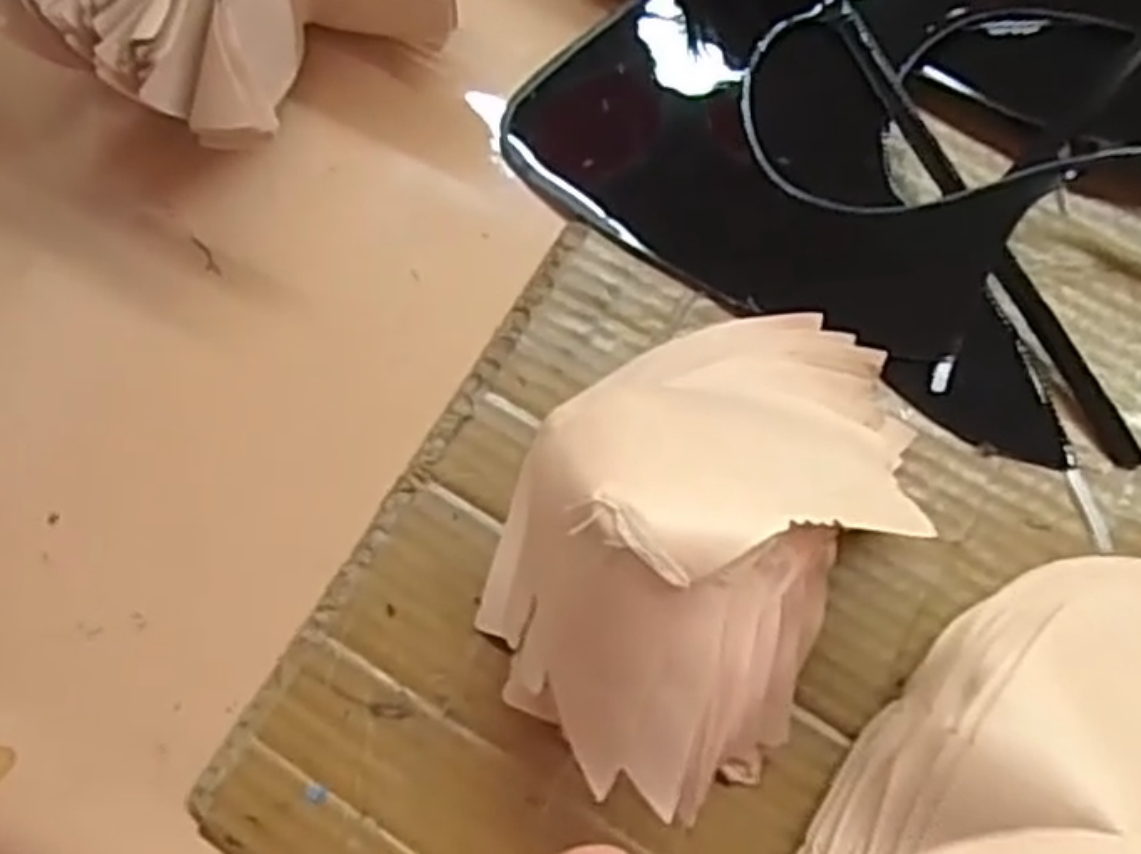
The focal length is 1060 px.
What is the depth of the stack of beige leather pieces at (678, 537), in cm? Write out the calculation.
Edges: (881, 356), (581, 772)
True span ≈ 15.5 cm
Span in the image = √((881 - 581)² + (772 - 356)²) = 513 px
Distance = focal length · true span / span in the image = 1060 · 15.5 / 513 = 32.0 cm
